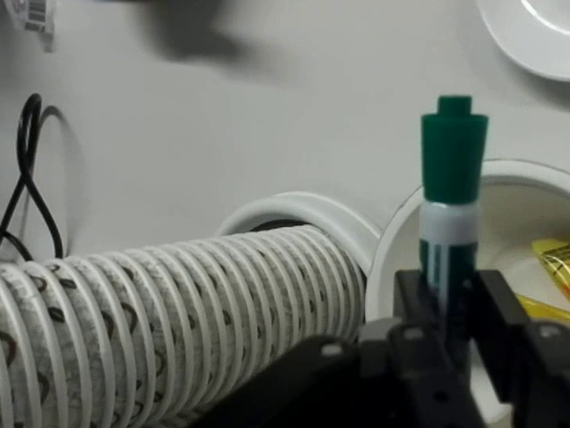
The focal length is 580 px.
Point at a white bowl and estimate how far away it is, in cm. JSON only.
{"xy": [541, 202], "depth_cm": 26.7}
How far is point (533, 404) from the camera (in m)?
0.12
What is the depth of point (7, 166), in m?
0.83
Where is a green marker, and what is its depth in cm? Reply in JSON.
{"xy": [454, 129], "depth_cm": 14.8}
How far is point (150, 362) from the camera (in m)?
0.25
